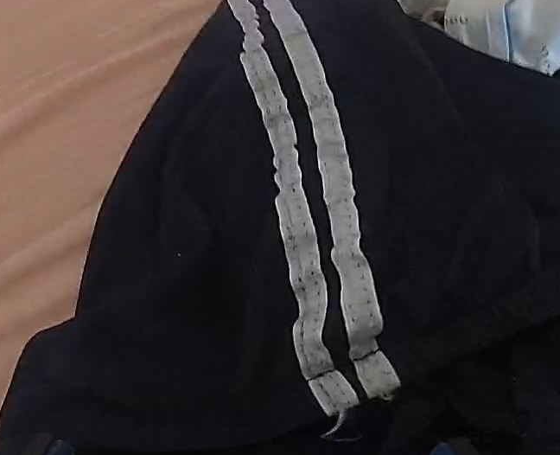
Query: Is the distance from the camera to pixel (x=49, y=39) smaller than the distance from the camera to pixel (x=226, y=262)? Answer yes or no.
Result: no
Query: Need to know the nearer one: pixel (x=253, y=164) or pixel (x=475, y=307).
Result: pixel (x=475, y=307)
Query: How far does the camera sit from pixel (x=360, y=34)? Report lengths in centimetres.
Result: 19.8 cm
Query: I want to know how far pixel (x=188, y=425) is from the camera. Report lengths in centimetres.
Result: 13.7 cm
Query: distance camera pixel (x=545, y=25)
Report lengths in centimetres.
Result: 21.8 cm
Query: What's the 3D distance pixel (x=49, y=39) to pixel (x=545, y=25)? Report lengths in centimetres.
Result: 25.8 cm
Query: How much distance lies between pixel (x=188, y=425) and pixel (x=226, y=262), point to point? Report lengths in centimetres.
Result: 5.2 cm
